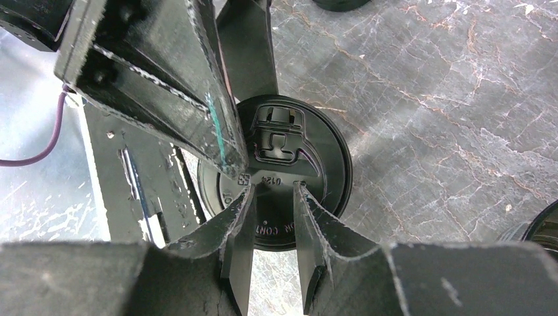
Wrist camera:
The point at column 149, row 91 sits 12.6 cm from the camera.
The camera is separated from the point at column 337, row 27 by 28.5 cm.
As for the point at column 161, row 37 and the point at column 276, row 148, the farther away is the point at column 276, row 148.
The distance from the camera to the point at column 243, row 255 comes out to 9.5 cm.
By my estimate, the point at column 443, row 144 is 22.3 cm from the camera.
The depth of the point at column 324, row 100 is 27.0 cm.
